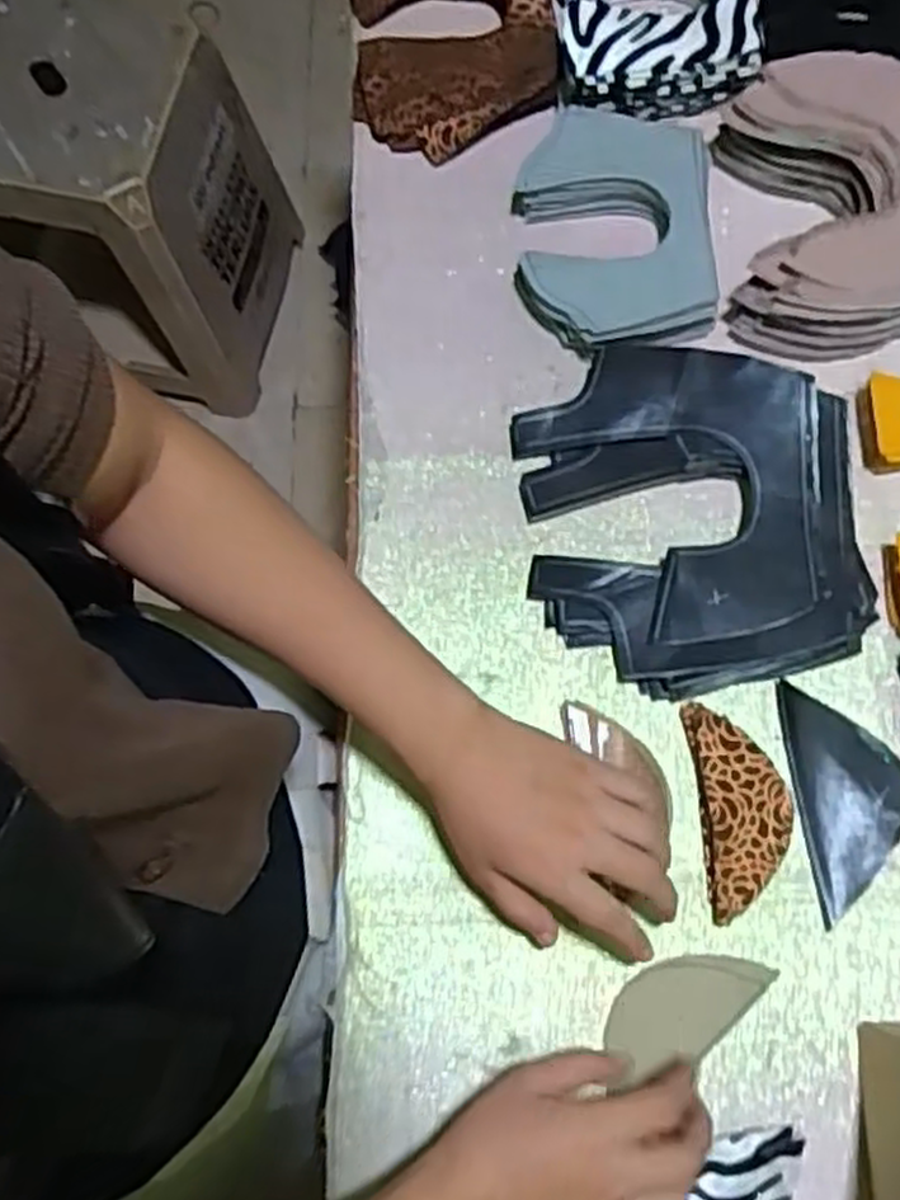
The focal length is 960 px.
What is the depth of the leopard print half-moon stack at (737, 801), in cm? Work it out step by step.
Edges: (697, 703), (731, 924)
Real size ~ 12.5 cm
Apparent size = sqrt((731 - 697)**2 + (924 - 703)**2) = 224 px
Distance from the camera = focal length * real size / apparent size = 960 * 12.5 / 224 = 53.6 cm
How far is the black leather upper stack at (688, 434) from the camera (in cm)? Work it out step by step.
Edges: (528, 580), (872, 582)
Real size ~ 20.4 cm
Apparent size = sqrt((872 - 528)**2 + (582 - 580)**2) = 344 px
Distance from the camera = focal length * real size / apparent size = 960 * 20.4 / 344 = 56.9 cm
